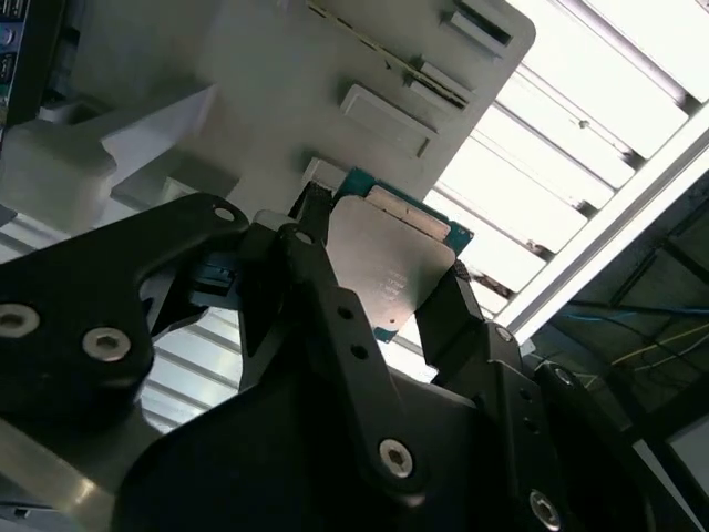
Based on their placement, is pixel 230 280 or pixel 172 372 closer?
pixel 230 280

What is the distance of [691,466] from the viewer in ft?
3.700

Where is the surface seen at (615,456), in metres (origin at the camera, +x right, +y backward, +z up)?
(0.056, -0.092, -0.041)

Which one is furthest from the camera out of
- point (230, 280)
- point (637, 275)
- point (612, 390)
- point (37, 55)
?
point (612, 390)

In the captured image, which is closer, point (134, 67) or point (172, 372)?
point (134, 67)

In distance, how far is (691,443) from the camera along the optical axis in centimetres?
112.1

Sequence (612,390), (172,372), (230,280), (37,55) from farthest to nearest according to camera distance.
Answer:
(612,390)
(172,372)
(37,55)
(230,280)

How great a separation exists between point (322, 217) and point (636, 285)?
1.366 meters

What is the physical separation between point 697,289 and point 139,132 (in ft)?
4.948

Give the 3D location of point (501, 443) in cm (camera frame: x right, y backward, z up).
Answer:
(2.7, -7.9, -3.3)

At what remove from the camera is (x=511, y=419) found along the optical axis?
0.084 meters

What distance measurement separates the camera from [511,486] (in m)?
0.069

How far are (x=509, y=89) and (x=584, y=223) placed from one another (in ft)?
0.353

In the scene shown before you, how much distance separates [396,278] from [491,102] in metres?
0.157

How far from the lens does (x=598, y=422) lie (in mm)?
101

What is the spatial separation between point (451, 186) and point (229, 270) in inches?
8.13

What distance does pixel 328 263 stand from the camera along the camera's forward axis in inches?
4.14

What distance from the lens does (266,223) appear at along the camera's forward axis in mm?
121

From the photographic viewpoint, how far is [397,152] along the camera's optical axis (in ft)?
0.872

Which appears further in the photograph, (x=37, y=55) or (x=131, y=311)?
(x=37, y=55)

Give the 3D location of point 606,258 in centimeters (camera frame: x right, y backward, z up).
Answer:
(17.8, -30.6, 0.3)

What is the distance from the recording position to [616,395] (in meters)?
1.322

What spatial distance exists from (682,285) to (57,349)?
152.1 cm
